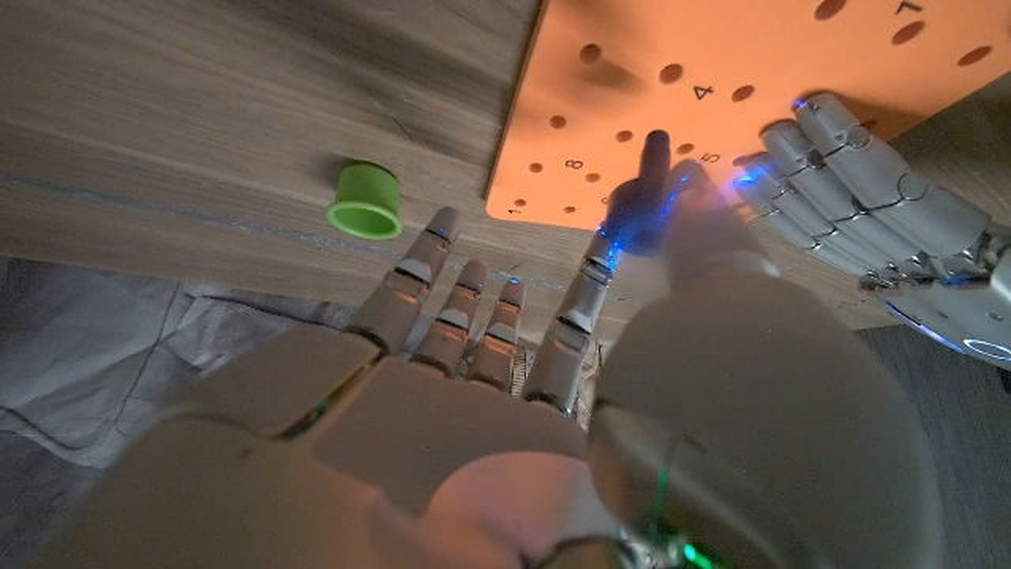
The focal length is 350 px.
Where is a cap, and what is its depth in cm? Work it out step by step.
Location: (364, 198)
Edges: (358, 236), (383, 165)
Span in the image = √((383 − 358)² + (236 − 165)²) = 75 px
Physical span ≈ 5.3 cm
Depth = focal length × physical span / span in the image = 350 × 5.3 / 75 = 24.7 cm
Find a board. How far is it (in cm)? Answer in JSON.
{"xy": [822, 79], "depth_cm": 16.6}
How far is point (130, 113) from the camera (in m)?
0.21
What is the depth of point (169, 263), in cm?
42.8
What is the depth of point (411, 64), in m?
0.17
